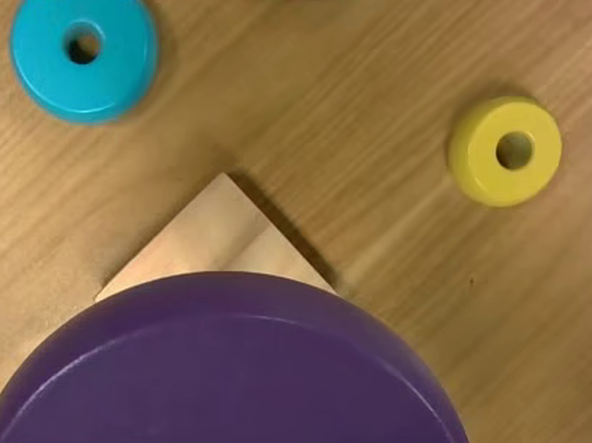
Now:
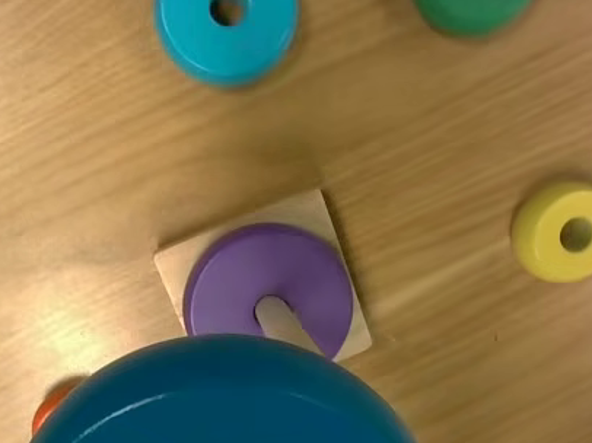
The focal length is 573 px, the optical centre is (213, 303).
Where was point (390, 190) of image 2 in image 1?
[310, 166]
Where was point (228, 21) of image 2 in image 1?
[90, 58]
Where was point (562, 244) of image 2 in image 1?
[502, 164]
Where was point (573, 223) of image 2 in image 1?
[509, 140]
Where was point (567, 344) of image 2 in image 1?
[550, 262]
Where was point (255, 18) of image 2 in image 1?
[112, 46]
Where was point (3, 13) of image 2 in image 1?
out of view
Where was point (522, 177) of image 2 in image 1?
[442, 109]
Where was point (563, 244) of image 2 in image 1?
[504, 164]
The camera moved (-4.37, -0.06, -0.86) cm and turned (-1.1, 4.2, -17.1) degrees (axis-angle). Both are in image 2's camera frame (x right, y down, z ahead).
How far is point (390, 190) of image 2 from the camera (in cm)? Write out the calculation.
Same point in image 1: (310, 166)
Lens distortion: small
Corrected for the turn = (310, 166) rotated by (1.1, -4.2, 17.1) degrees = (305, 184)
Parallax in x = 305 - 390 = -85 px
Pixels from centre = 305 - 213 = 92 px
Depth = (focal length × move right - pixels from centre × move ahead) / parallax = (573 × (-4.37) - 92 × (-0.86)) / (-85) = (-2504.01 - (-79.12)) / (-85) = -2424.89 / (-85) = 28.5 cm
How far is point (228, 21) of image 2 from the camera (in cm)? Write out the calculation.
Same point in image 1: (90, 58)
Lens distortion: small
Corrected for the turn = (90, 58) rotated by (1.1, -4.2, 17.1) degrees = (126, 9)
Parallax in x = 126 - 228 = -102 px
Pixels from centre = 126 - 213 = -87 px
Depth = (focal length × move right - pixels from centre × move ahead) / parallax = (573 × (-4.37) - (-87) × (-0.86)) / (-102) = (-2504.01 - 74.82) / (-102) = -2578.83 / (-102) = 25.3 cm
